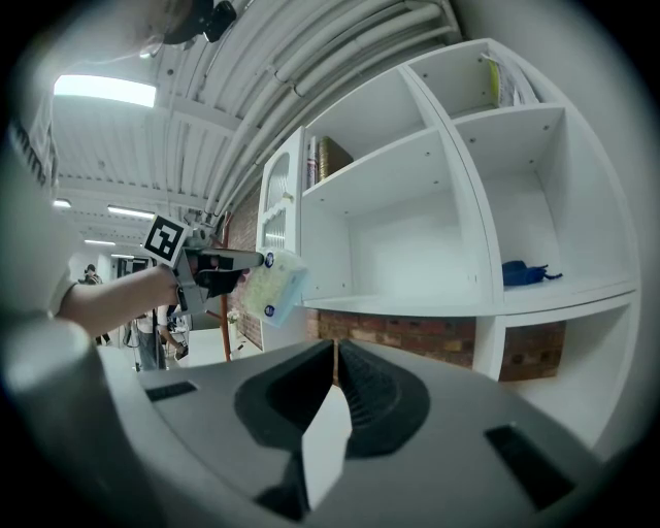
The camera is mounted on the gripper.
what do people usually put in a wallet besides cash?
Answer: bank cards and id
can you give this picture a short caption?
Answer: a gripper's view of a white shelf unit while another hand-held gripper holds a pale packet.
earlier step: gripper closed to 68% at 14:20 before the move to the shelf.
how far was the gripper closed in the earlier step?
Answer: 68%
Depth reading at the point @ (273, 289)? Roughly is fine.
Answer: 271 mm.
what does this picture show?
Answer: it's a fisheye view from a gripper facing a mostly empty white shelf unit, with a person's arm and a second gripper holding a pale, see-through packet on the left.
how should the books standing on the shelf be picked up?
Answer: grip one firmly by both sides of its spine and slide it straight out so the others don't topple.
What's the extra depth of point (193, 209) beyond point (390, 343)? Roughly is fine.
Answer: 2060 mm.
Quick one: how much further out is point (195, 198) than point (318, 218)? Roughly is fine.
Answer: 1751 mm.
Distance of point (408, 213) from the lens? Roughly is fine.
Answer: 464 mm.
